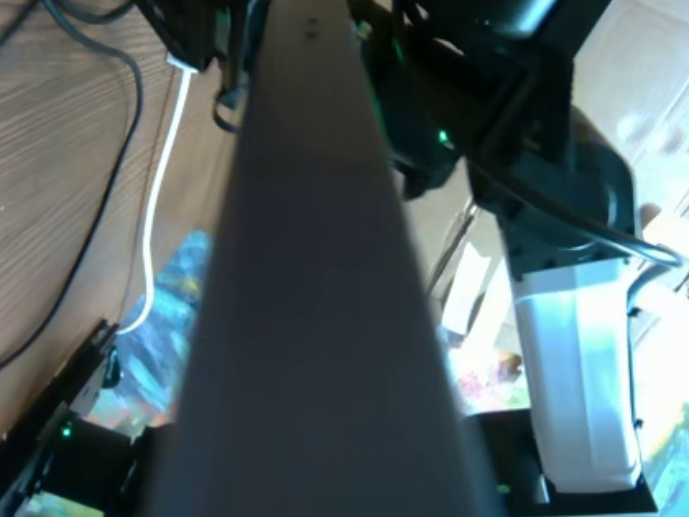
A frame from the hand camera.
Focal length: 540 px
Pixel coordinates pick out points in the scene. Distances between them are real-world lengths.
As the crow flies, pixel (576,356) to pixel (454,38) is 187 mm.
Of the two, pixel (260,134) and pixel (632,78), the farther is pixel (632,78).
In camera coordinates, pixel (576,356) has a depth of 310 mm.
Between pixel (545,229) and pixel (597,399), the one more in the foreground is pixel (545,229).
